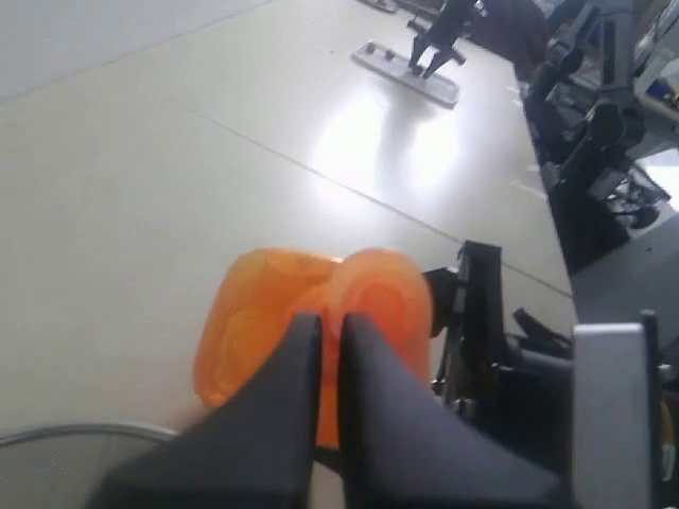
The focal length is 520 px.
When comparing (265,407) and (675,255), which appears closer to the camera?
(265,407)

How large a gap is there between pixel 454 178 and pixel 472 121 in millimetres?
281

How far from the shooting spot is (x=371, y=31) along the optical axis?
125.1cm

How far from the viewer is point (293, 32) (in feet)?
3.44

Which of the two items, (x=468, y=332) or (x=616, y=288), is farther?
(x=616, y=288)

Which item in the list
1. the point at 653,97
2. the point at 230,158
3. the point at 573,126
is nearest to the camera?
the point at 230,158

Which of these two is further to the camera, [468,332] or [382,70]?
[382,70]

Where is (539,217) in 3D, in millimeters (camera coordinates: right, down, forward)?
(306, -20, 793)

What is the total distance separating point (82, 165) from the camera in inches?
20.44

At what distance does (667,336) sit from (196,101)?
3.435 ft

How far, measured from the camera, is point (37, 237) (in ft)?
1.42

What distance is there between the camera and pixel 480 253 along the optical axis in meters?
0.26

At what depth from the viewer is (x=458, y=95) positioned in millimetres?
1107

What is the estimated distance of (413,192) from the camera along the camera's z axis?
2.346 feet

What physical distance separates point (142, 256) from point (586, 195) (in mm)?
783

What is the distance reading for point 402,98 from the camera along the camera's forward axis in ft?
3.23

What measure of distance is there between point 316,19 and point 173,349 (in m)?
0.96

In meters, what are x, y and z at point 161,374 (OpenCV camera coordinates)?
(-0.122, 0.100, 0.366)

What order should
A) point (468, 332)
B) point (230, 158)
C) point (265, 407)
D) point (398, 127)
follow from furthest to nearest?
point (398, 127) > point (230, 158) > point (468, 332) > point (265, 407)

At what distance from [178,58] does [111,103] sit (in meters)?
0.19

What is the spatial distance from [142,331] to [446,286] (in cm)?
24.2

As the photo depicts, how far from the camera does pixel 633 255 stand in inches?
41.89

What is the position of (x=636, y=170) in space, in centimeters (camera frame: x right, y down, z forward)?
(59.2, -12.1, 104.5)
